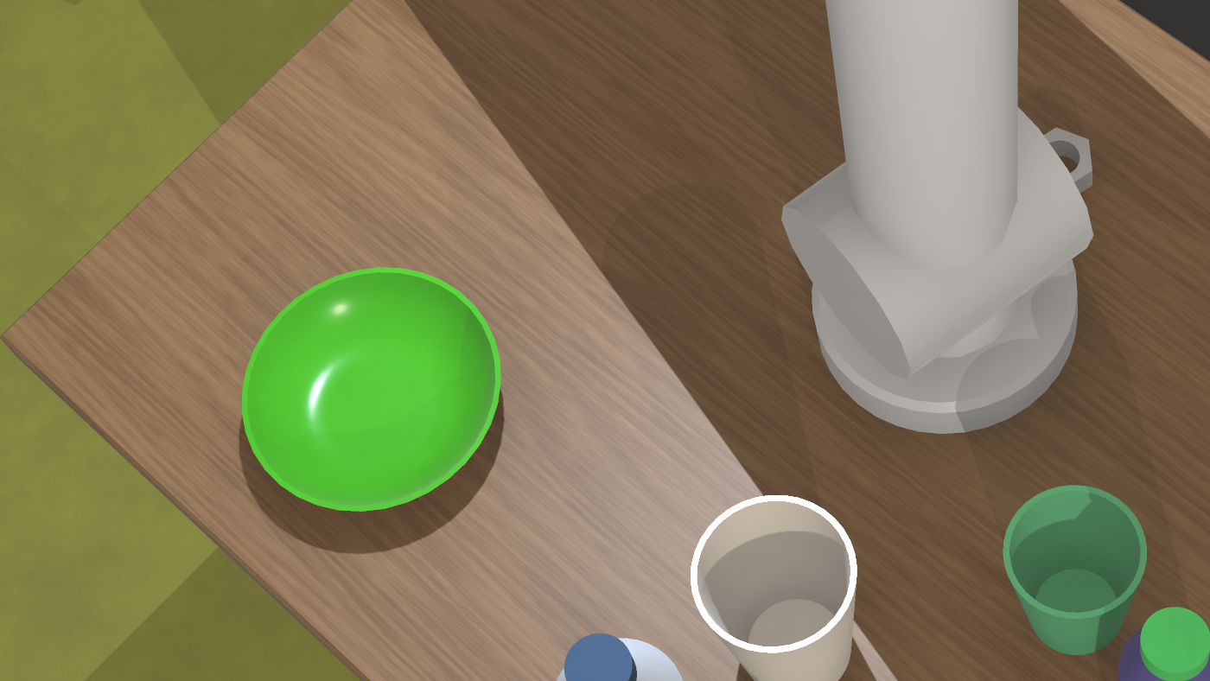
the cup at pixel (1075, 565)–the bowl at pixel (371, 389) distance - 0.4 meters
the bowl at pixel (371, 389) range from camera - 1.4 meters
depth to the surface at (933, 336) - 1.3 meters
spatial distance the surface at (480, 392) to the surface at (735, 535) - 0.2 meters
depth at the surface at (378, 470) - 1.4 meters
distance from camera to the cup at pixel (1075, 565) - 1.3 meters
distance from the surface at (956, 423) to the surface at (378, 470) - 0.3 meters
